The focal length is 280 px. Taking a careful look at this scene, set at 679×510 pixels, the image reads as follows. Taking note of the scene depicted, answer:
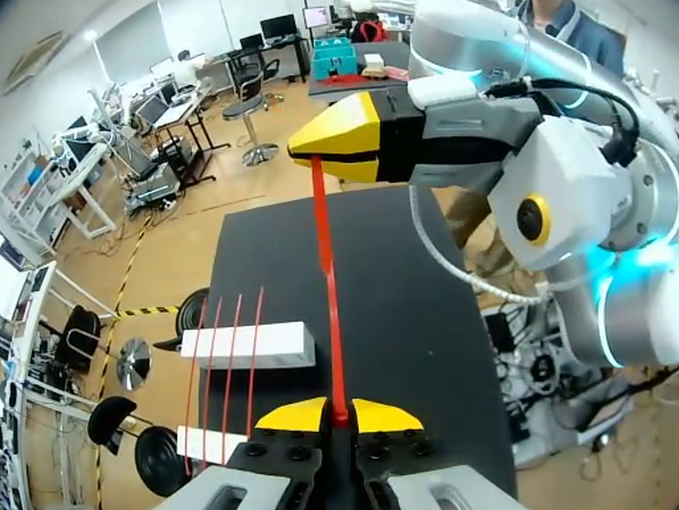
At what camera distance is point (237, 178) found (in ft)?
7.849

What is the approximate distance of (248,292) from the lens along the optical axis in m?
0.708

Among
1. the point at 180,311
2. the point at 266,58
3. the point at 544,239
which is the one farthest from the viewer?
the point at 266,58

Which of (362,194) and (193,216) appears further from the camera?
(193,216)

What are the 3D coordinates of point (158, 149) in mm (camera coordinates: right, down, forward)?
(-1712, -1048, 2126)

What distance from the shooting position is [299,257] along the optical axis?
753 millimetres

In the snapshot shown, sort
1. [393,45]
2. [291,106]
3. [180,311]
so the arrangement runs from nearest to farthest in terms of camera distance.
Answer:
1. [180,311]
2. [393,45]
3. [291,106]

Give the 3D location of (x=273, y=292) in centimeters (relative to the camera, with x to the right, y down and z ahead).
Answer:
(-16.9, 9.3, 69.9)

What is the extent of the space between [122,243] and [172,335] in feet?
4.611

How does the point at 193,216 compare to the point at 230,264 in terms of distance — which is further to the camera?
the point at 193,216

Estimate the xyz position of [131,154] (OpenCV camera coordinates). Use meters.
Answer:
(-2.021, -1.039, 2.061)

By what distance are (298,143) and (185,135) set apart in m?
3.999

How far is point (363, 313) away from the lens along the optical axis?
635 mm

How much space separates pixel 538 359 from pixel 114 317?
2.739m

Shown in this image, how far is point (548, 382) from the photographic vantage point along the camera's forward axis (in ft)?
3.124

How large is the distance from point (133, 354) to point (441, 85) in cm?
208.7

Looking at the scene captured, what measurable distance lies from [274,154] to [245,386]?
2.358 metres

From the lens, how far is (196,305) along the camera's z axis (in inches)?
46.55

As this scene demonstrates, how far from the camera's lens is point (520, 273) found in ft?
4.797

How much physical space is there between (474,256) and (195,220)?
2132 millimetres

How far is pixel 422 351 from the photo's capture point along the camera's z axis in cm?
56.3

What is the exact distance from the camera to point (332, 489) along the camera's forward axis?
1.333ft
